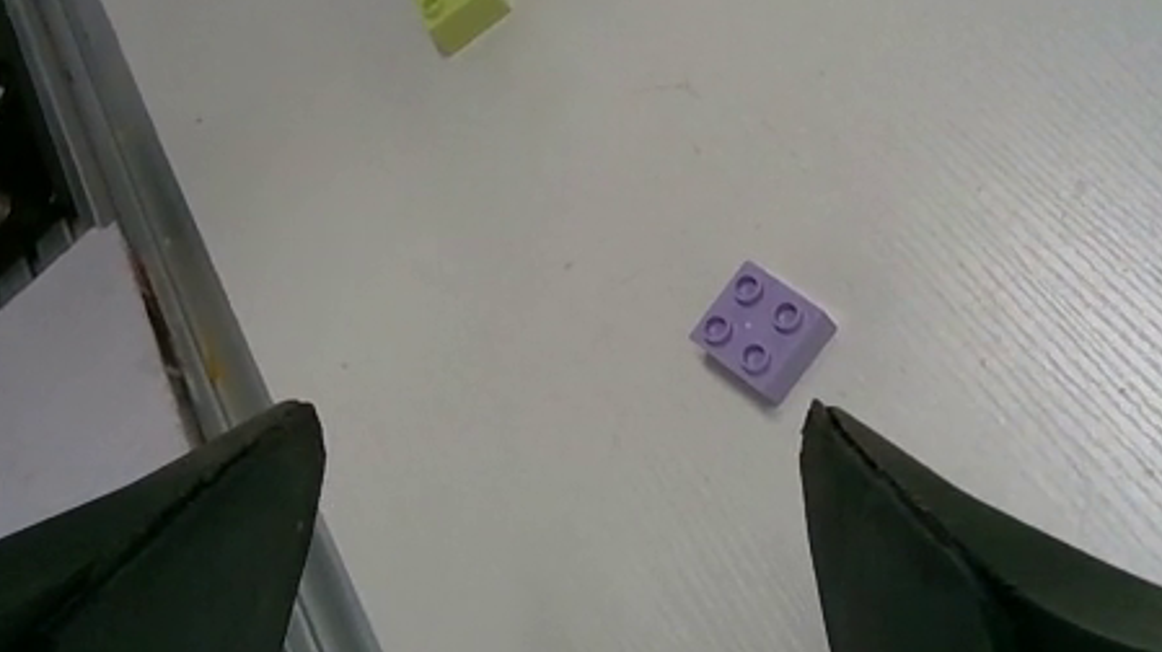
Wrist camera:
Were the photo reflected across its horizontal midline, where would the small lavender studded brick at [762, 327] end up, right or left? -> right
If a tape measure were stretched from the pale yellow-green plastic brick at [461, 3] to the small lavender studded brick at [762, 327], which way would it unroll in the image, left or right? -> right
